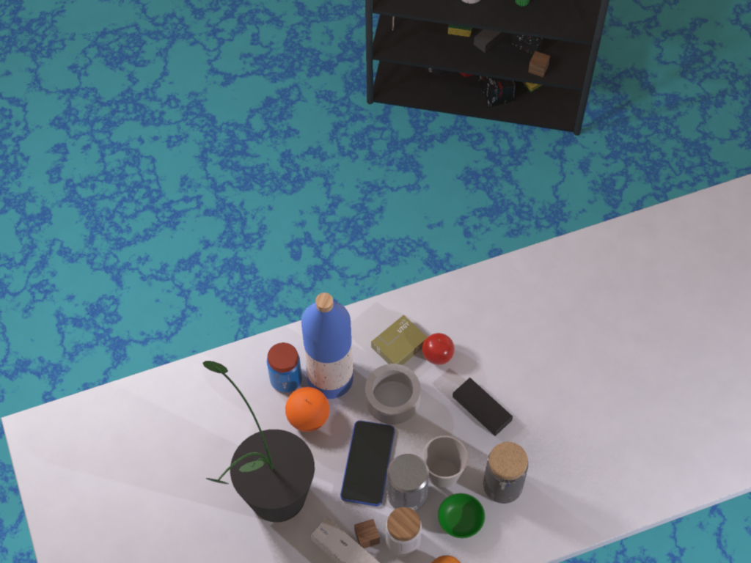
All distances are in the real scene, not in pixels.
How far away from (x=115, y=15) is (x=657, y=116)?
1.599 metres

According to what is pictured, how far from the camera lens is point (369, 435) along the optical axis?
2.495 m

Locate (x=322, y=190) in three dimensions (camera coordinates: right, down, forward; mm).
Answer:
(-144, -246, 3619)

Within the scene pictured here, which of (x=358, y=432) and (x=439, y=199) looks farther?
(x=439, y=199)

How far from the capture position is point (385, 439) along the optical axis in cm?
249.1

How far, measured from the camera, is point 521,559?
2.385 m

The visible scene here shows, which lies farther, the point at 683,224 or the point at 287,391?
the point at 683,224

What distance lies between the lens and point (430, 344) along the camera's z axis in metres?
2.538

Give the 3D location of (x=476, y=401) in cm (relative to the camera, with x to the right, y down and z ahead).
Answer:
(19.0, 22.6, 251.3)

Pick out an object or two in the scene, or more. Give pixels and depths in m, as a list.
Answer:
- jar [505, 472]: 2.329 m

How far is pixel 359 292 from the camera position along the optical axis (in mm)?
3464

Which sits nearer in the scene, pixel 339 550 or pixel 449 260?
pixel 339 550

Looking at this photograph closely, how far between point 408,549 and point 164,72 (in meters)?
1.937

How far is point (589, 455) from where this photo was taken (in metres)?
2.482

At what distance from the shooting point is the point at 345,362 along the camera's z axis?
243.7 cm

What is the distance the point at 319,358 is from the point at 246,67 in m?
1.645

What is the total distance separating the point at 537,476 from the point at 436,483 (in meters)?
0.191

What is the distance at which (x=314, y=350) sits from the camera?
237.4 centimetres
